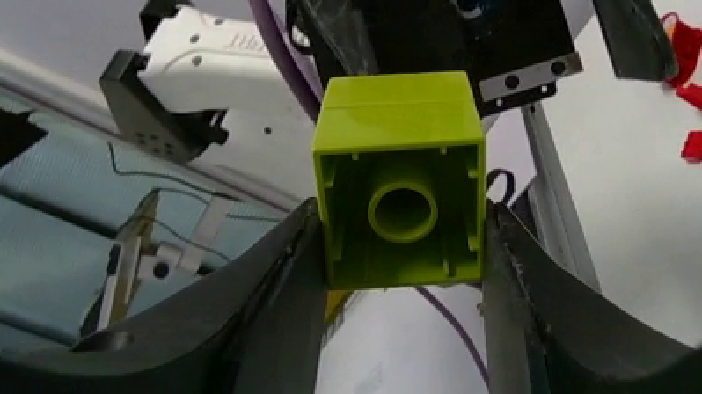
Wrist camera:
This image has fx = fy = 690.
real length of the green brick: 4.6 centimetres.
width of the green brick: 3.2 centimetres.
